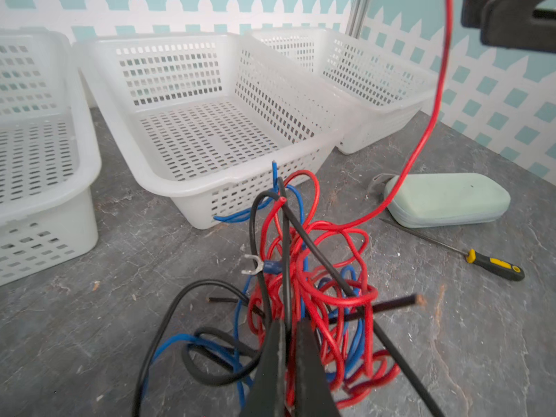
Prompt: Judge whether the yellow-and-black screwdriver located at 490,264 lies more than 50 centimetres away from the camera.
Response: no

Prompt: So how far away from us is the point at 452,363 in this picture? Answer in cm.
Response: 21.9 centimetres

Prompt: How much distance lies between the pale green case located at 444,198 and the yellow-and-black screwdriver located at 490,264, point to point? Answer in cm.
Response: 9.0 centimetres

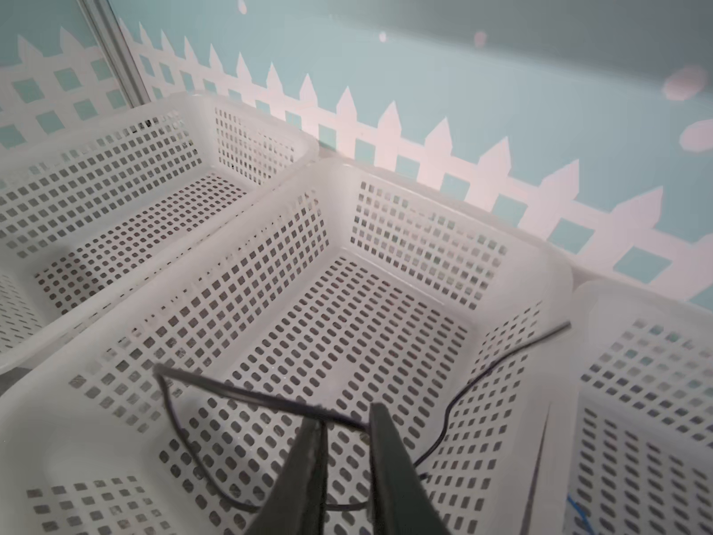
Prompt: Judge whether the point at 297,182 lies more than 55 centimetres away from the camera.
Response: no

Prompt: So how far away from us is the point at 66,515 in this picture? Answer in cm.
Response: 16.2 centimetres

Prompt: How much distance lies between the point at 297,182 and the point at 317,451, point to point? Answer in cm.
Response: 26.4 centimetres

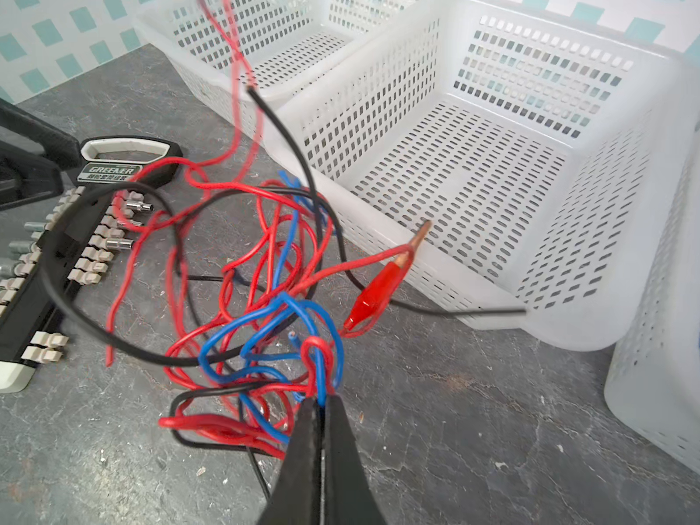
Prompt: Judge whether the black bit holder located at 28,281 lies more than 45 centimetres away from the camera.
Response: no

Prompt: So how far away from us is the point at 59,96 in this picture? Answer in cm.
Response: 40.1 centimetres

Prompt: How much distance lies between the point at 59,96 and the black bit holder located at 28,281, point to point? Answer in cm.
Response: 33.3 centimetres

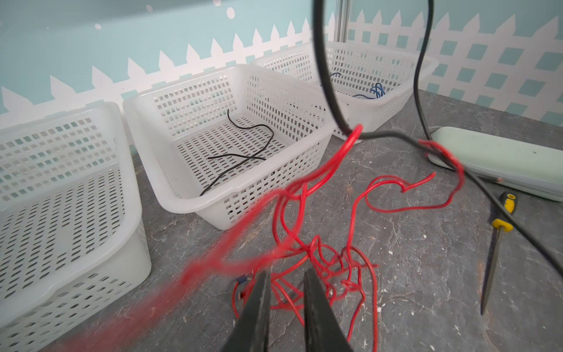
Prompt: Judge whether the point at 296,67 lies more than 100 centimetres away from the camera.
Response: no

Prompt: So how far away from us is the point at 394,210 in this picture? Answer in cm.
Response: 28.2 centimetres

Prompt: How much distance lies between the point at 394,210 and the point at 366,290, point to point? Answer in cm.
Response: 11.7 centimetres

